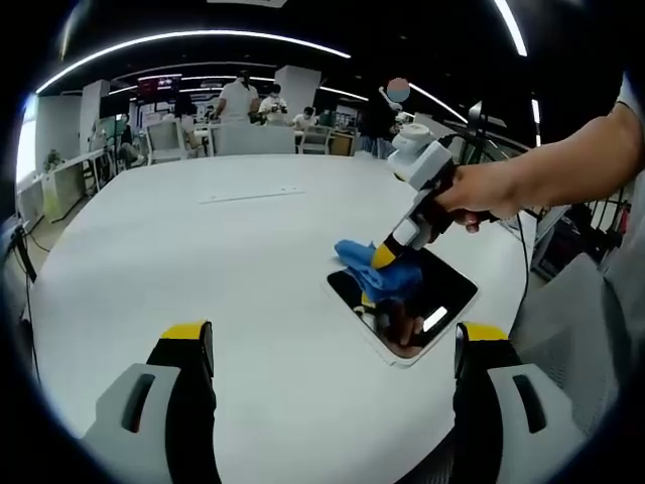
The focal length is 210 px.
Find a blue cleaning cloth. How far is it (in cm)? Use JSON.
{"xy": [393, 281], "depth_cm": 27.7}
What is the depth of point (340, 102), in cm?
446.4
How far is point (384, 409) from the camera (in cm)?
15.0
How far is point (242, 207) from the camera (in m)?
0.484
